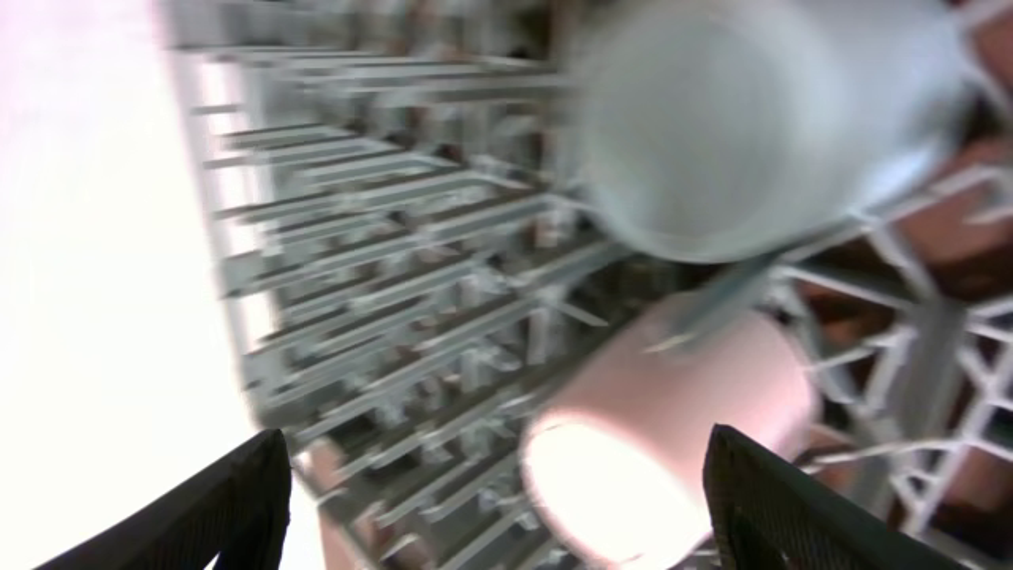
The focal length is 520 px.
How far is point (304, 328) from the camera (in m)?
0.474
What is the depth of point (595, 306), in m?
0.252
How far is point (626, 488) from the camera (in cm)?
14.4
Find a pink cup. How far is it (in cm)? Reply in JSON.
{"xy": [613, 445], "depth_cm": 14.3}
